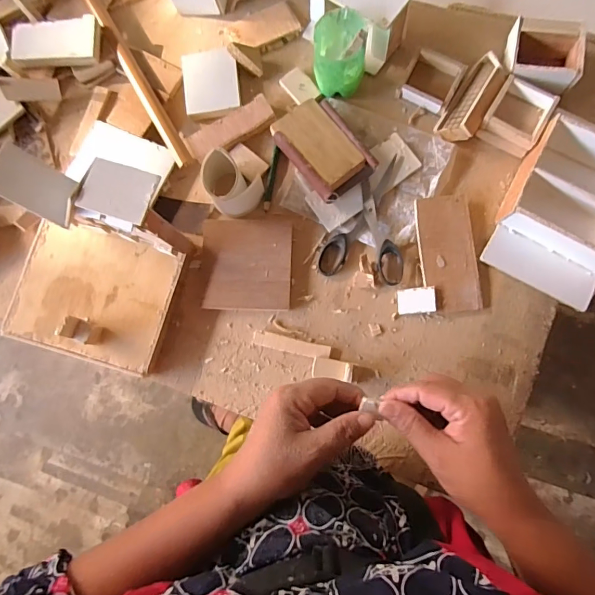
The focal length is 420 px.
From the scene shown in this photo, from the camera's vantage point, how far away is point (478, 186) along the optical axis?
47.5 cm

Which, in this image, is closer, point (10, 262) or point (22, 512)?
point (10, 262)

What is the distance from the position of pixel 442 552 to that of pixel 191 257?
1.207ft

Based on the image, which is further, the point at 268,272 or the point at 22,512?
the point at 22,512

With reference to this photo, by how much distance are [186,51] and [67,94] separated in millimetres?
162

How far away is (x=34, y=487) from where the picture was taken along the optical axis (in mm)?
1301

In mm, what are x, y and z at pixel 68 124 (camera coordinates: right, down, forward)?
(-288, -218, 526)

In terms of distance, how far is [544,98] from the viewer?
449mm

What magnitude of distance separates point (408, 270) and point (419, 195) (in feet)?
0.28

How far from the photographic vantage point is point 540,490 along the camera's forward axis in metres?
1.19

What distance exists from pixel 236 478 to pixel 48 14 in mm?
616

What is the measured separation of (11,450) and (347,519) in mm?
1431

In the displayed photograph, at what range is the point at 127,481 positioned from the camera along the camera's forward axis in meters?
1.26

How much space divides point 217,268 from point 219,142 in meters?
0.15

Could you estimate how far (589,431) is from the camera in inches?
47.33

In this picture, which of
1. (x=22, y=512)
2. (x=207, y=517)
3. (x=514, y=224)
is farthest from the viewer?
(x=22, y=512)

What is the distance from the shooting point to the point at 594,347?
1.23m

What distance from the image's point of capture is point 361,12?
44.0 cm

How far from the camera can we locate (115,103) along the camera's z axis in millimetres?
514

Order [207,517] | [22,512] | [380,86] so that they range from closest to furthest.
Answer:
[207,517]
[380,86]
[22,512]

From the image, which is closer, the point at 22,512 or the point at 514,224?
the point at 514,224

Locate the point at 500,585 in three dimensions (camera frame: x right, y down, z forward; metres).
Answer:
(0.111, 0.158, 0.230)

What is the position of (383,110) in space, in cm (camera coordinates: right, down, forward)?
(10.2, -22.3, 49.8)
